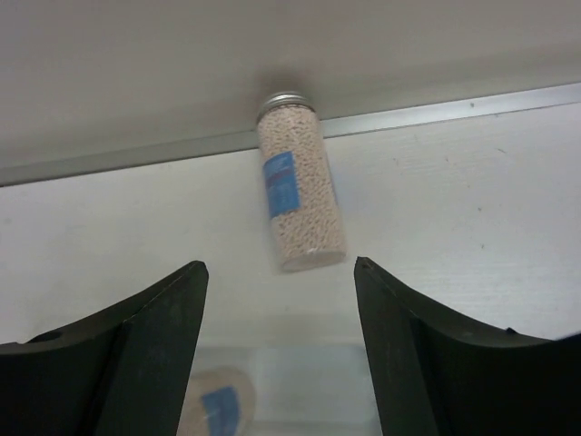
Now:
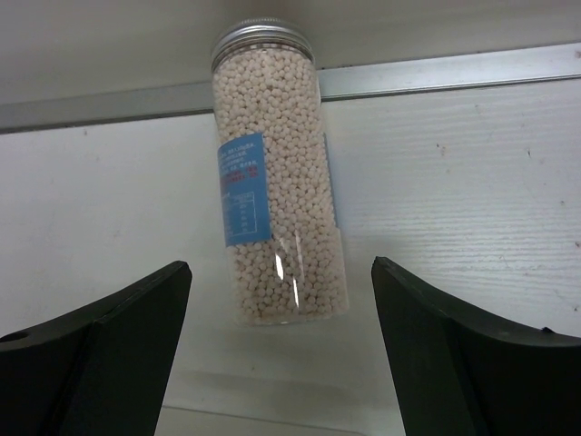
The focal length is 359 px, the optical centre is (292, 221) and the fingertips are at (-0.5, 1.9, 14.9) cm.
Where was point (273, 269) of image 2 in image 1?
[301, 226]
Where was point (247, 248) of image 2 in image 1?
[285, 216]
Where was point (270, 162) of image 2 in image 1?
[296, 168]
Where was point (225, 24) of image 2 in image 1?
[264, 95]
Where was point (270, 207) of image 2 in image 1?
[298, 192]
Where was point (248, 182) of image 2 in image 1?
[284, 178]
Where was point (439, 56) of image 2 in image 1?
[392, 109]
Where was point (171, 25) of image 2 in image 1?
[229, 97]
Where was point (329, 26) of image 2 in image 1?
[324, 94]
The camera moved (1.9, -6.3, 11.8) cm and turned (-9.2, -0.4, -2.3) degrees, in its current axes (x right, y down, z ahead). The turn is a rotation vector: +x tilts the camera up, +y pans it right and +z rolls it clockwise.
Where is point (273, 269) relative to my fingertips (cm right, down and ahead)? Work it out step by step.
In image 1: (301, 226)
Lens distortion: small
Without the rotation = (301, 226) rotated by (9.2, 0.4, 2.3) degrees = (305, 168)
Shift in y = 168 - 269 = -101 px
Pixels from centre = 168 - 221 = -53 px
Depth = (focal length × move down - pixels from centre × move ahead) / shift = (359 × (-6.3) - (-53) × 11.8) / (-101) = (-2261.7 - (-625.4)) / (-101) = -1636.3 / (-101) = 16.2 cm
Right of the camera = (x - centre x) × depth / focal length = (273 - 292) × 16.2 / 359 = -0.9 cm
Down from the camera = (y - centre y) × depth / focal length = (269 - 221) × 16.2 / 359 = 2.2 cm
From the fingertips = (right, down, depth) - fingertips = (-0.9, 2.2, 16.2) - (-0.5, 1.9, 14.9) = (-0.4, 0.3, 1.3) cm
Between the fingers? maybe
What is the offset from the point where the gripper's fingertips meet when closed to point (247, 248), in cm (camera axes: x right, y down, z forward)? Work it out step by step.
In image 1: (285, 216)
Lens distortion: small
Without the rotation = (285, 216) rotated by (9.2, 0.4, 2.3) degrees = (289, 157)
Shift in y = 157 - 248 = -91 px
Pixels from centre = 157 - 221 = -64 px
Depth = (focal length × move down - pixels from centre × move ahead) / shift = (359 × (-6.3) - (-64) × 11.8) / (-91) = (-2261.7 - (-755.2)) / (-91) = -1506.5 / (-91) = 16.6 cm
Right of the camera = (x - centre x) × depth / focal length = (247 - 292) × 16.6 / 359 = -2.1 cm
Down from the camera = (y - centre y) × depth / focal length = (248 - 221) × 16.6 / 359 = 1.2 cm
From the fingertips = (right, down, depth) - fingertips = (-2.1, 1.2, 16.6) - (-0.5, 1.9, 14.9) = (-1.6, -0.7, 1.7) cm
Between the fingers? no
